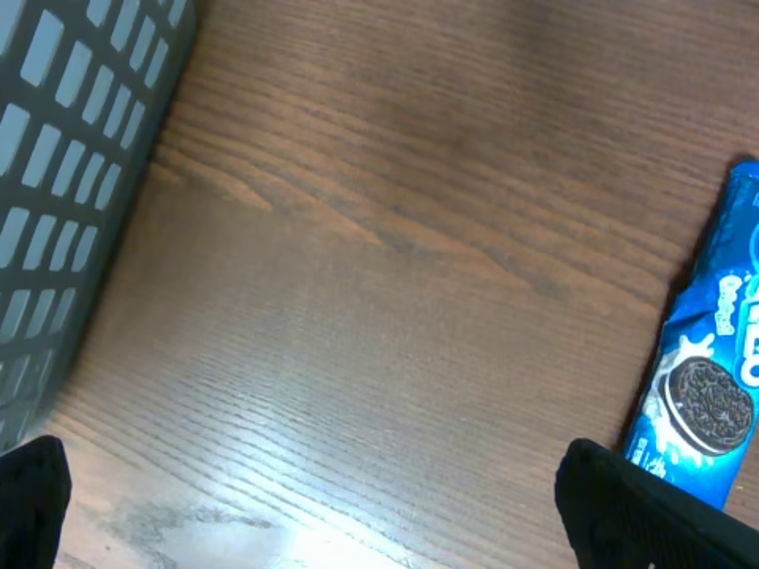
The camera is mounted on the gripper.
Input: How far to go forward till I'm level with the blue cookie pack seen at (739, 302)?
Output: 0.157 m.
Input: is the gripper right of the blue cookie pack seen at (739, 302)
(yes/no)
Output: No.
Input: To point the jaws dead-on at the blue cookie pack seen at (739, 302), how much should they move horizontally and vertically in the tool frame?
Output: 0.218 m right and 0.049 m down.
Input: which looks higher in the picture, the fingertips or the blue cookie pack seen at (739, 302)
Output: The blue cookie pack seen at (739, 302).
